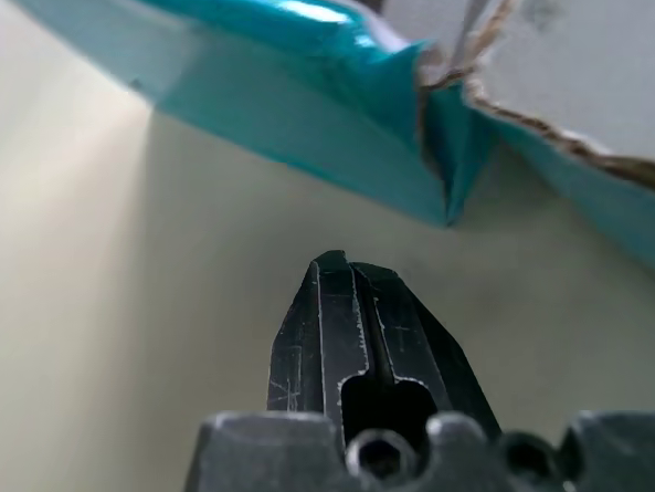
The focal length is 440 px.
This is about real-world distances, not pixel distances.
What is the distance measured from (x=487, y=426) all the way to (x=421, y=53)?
0.049 metres

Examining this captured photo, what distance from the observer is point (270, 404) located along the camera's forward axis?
6.2 cm

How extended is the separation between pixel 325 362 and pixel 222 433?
1.8 cm

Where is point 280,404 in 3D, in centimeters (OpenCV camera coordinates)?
(-0.7, 2.2, 6.0)

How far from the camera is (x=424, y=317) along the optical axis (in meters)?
0.071

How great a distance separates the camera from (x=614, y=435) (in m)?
0.050

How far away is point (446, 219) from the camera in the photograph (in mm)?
89

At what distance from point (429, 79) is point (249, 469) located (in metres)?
0.053

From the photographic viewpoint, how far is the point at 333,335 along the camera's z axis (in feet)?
0.215

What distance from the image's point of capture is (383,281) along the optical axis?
77 mm

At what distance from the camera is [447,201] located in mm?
83

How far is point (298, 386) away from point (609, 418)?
3.9 centimetres

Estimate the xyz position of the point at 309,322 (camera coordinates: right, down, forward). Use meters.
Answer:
(-0.003, 0.012, 0.069)

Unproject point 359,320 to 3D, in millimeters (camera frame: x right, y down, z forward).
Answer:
(5, 12, 69)

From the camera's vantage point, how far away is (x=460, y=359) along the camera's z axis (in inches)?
2.59

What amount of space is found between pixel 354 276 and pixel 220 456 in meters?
0.039

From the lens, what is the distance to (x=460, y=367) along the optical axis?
6.5cm
